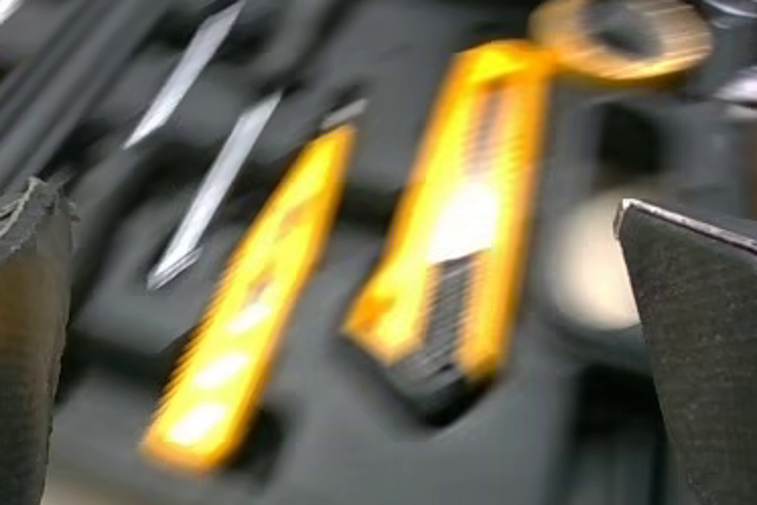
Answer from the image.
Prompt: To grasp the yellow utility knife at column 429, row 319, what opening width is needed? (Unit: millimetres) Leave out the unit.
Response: 37

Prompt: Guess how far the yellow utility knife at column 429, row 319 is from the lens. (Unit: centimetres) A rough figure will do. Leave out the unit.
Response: 20

